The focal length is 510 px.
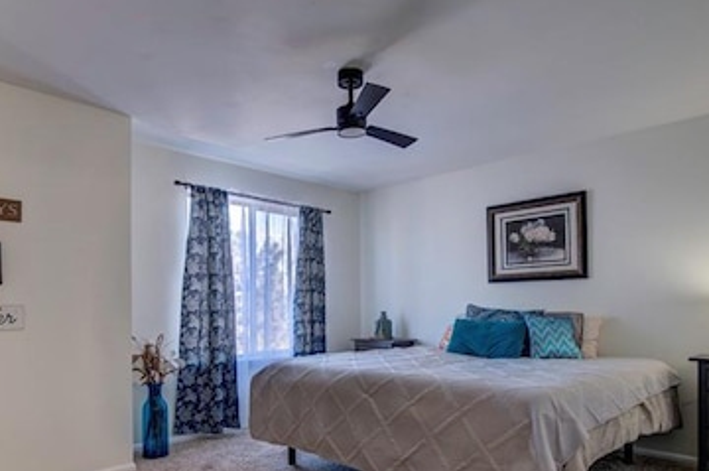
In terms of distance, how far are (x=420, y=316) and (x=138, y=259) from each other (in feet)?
9.24

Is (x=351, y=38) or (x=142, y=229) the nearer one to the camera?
(x=351, y=38)

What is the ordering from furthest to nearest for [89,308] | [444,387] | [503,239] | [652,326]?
[503,239] → [652,326] → [89,308] → [444,387]

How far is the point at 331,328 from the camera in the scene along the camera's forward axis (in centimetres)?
549

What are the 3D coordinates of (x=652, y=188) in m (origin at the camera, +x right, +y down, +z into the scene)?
(2.23, -0.32, 4.02)

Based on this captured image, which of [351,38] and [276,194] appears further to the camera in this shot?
[276,194]

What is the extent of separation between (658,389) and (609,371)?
0.56m

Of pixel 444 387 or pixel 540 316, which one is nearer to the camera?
pixel 444 387

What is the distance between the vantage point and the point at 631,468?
3.41 meters

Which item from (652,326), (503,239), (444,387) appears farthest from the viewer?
(503,239)

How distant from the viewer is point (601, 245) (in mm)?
4207

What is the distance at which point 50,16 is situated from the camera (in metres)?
2.40

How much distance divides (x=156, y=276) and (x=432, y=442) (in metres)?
2.77

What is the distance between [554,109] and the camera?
3.64m

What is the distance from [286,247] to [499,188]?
211cm

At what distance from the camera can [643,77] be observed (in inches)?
126

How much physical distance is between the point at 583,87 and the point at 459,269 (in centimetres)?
215

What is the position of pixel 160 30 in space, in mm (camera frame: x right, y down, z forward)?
(-930, -951, 2533)

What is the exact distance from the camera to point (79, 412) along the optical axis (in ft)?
10.1

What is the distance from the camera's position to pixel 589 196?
4.31 metres

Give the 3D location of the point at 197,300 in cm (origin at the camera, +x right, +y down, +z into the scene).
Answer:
(-136, 58, 428)

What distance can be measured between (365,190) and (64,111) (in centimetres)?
331

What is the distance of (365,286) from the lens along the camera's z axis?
5.86m
